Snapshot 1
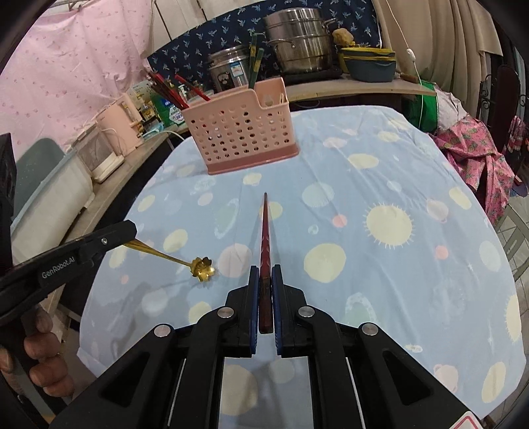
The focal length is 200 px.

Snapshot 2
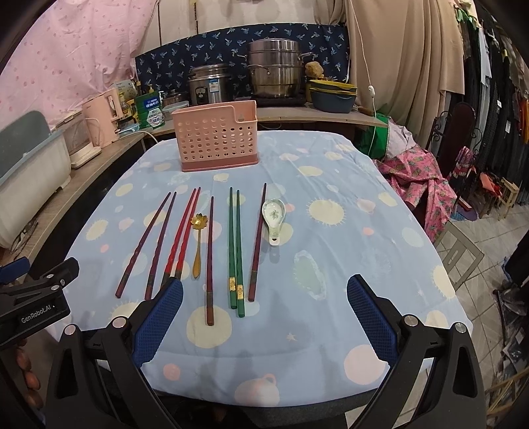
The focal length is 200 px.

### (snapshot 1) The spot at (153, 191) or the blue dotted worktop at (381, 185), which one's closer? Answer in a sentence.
Between the blue dotted worktop at (381, 185) and the spot at (153, 191), the one that comes first in depth is the blue dotted worktop at (381, 185).

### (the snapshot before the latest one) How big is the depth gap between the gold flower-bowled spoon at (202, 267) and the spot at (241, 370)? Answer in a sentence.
The difference in camera distance, the gold flower-bowled spoon at (202, 267) minus the spot at (241, 370), is 74mm.

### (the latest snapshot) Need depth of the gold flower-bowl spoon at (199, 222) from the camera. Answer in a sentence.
The camera depth at the gold flower-bowl spoon at (199, 222) is 316mm.

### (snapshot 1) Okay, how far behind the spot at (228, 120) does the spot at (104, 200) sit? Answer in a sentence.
Compared with the spot at (228, 120), the spot at (104, 200) is farther from the lens by 111mm.

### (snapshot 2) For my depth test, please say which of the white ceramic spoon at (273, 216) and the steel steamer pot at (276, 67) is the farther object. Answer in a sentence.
Comparing the white ceramic spoon at (273, 216) with the steel steamer pot at (276, 67), the object at greater depth is the steel steamer pot.

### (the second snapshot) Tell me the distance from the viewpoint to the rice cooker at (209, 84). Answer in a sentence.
The camera sees the rice cooker at (209, 84) at a depth of 856mm.

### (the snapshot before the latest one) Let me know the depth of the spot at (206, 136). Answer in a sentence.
Judging by eye, the spot at (206, 136) is 336mm from the camera.

